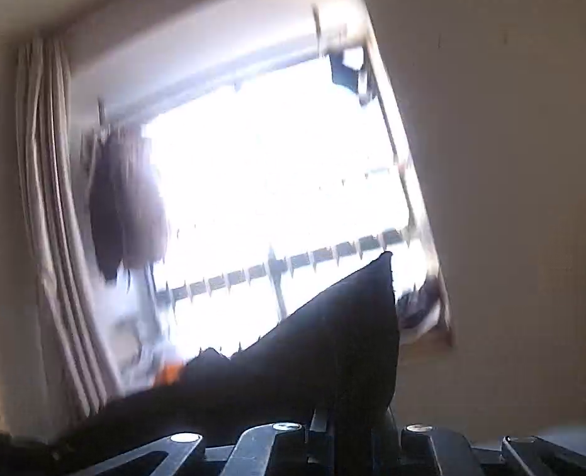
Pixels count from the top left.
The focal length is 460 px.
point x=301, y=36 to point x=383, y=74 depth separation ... 0.53 m
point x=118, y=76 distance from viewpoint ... 2.30 m
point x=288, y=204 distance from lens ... 2.32 m
